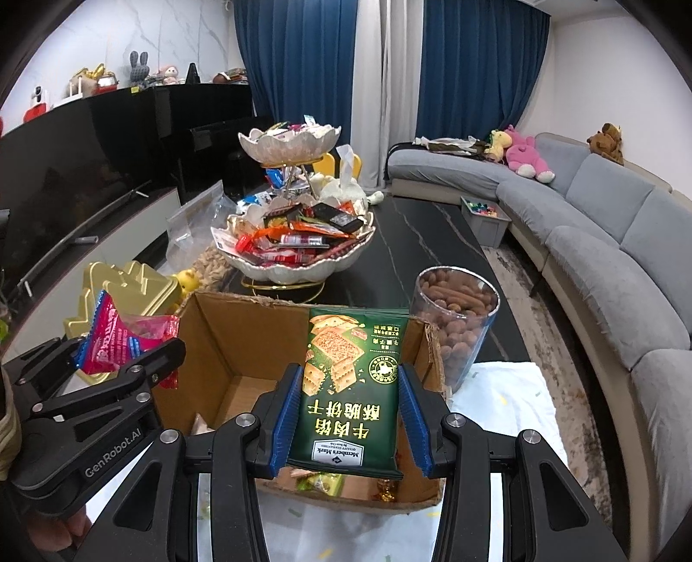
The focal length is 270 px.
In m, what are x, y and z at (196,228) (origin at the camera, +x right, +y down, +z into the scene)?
(-0.293, -0.132, 0.436)

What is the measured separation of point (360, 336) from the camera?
0.12m

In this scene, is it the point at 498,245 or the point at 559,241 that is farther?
the point at 498,245

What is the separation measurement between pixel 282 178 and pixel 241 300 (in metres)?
0.67

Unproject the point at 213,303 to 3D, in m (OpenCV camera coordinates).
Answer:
(-0.133, 0.006, 0.238)

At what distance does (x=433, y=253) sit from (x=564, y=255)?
659 millimetres

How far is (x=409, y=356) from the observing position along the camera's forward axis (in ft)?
0.79

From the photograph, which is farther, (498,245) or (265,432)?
(498,245)

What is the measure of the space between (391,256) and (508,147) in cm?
206.8

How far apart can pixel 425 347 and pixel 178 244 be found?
428mm

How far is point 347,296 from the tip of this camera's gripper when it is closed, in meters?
0.35

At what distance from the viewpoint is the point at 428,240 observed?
0.65 m

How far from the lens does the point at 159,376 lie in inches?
4.44

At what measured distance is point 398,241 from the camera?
2.084 feet

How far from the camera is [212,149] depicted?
1340mm

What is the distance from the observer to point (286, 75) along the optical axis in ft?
5.58

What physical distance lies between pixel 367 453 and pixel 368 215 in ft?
1.43

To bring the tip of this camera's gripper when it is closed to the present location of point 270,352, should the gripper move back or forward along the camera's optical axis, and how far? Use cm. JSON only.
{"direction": "forward", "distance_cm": 14.4}

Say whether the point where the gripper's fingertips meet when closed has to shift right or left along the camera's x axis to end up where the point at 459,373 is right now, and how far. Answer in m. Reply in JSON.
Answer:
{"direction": "right", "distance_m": 0.127}

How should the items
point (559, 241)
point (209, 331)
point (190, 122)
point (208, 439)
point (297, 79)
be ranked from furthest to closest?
point (297, 79) → point (190, 122) → point (559, 241) → point (209, 331) → point (208, 439)

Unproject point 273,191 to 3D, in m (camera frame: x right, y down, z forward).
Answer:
(-0.221, -0.307, 0.710)

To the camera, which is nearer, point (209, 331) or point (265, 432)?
point (265, 432)

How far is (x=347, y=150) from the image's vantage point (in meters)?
0.63

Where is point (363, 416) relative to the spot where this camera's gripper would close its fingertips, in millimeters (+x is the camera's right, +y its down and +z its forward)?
(4, 12, -29)

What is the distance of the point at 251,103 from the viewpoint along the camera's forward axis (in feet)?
6.48

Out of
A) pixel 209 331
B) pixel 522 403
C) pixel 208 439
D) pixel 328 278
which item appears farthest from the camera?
pixel 328 278

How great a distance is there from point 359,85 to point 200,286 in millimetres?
2244
